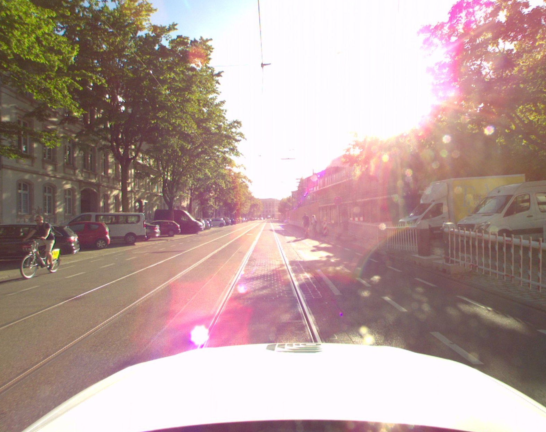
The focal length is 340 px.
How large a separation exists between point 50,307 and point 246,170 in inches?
1455

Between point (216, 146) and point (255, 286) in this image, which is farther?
point (216, 146)

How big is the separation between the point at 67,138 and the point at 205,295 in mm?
11200

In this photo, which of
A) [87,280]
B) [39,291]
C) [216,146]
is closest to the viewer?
[39,291]

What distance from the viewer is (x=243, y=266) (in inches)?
425

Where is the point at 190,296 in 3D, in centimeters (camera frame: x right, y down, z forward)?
(-161, 155, 674)

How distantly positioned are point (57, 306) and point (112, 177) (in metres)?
28.4

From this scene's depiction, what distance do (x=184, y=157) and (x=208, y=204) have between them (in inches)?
708

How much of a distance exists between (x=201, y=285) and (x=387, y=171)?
815 inches

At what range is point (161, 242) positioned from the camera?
23686mm

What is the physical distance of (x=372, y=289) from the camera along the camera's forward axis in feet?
23.7

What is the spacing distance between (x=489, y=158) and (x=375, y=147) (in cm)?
1101

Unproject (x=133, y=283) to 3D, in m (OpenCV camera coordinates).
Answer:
(-3.29, 1.59, 8.20)

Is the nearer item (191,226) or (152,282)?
(152,282)

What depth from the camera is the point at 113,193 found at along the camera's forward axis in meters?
32.2

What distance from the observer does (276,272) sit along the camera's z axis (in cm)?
948

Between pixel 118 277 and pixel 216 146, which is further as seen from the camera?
pixel 216 146

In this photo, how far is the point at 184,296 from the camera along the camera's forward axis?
6.70 m

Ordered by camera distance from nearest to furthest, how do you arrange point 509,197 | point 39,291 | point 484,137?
point 39,291 < point 509,197 < point 484,137

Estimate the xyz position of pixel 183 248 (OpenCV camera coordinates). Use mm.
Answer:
(-4582, 1639, 17810)

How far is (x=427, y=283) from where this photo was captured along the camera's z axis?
301 inches

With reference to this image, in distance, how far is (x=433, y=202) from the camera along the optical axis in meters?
18.2

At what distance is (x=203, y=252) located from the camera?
15.1m
